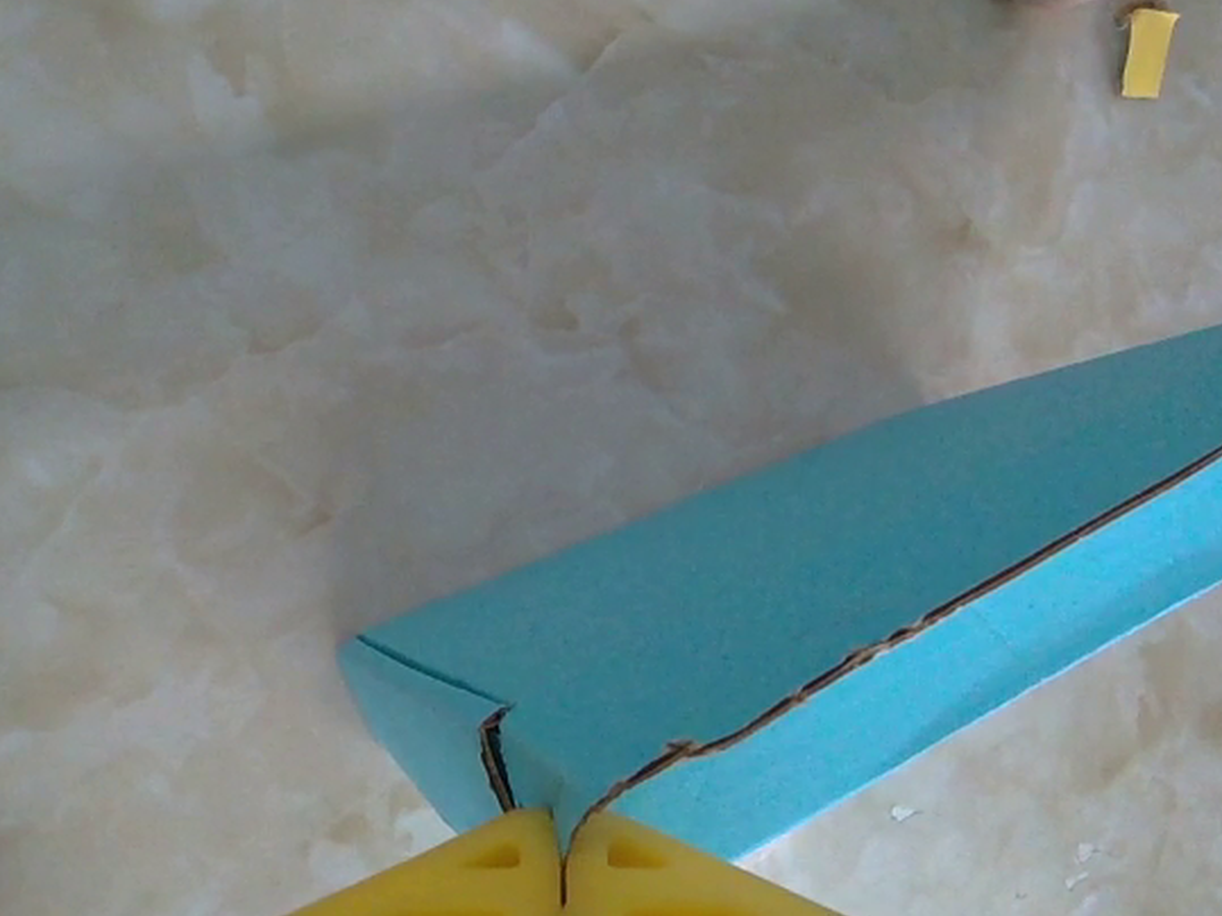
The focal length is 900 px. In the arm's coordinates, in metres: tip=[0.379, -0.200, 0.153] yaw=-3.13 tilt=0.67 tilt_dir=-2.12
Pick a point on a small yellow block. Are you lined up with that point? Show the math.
Small yellow block: at (1152, 26)
Spot straight below the gripper: (344, 724)
Gap right in the picture ≈ 0.280 m
Gap up in the picture ≈ 0.248 m
Picture right, in the arm's axes = (cos(yaw), sin(yaw)) = (cos(-3.13), sin(-3.13)) = (-1.000, -0.012)
Picture up, in the arm's axes = (-sin(yaw), cos(yaw)) = (0.012, -1.000)
Move = gap right × picture right + gap up × picture up = 0.280 × (-1.000, -0.012) + 0.248 × (0.012, -1.000) = (-0.277, -0.251) m
Goal = tip + move = (0.379, -0.200) + (-0.277, -0.251) = (0.102, -0.451) m
Length of the move = √((-0.277)² + (-0.251)²) = 0.374 m
Lined up (within 0.02 m)? 0.374 ≥ 0.02, so no
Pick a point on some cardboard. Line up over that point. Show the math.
Cardboard: at (715, 667)
Spot straight below the gripper: (344, 724)
Gap right in the picture ≈ 0.031 m
Gap up in the picture ≈ 0.020 m
Picture right, in the arm's axes = (cos(yaw), sin(yaw)) = (cos(-3.13), sin(-3.13)) = (-1.000, -0.012)
Picture up, in the arm's axes = (-sin(yaw), cos(yaw)) = (0.012, -1.000)
Move = gap right × picture right + gap up × picture up = 0.031 × (-1.000, -0.012) + 0.020 × (0.012, -1.000) = (-0.031, -0.020) m
Goal = tip + move = (0.379, -0.200) + (-0.031, -0.020) = (0.348, -0.220) m
Length of the move = √((-0.031)² + (-0.020)²) = 0.037 m
Lined up to begin with (within 0.02 m)? 0.037 ≥ 0.02, so no
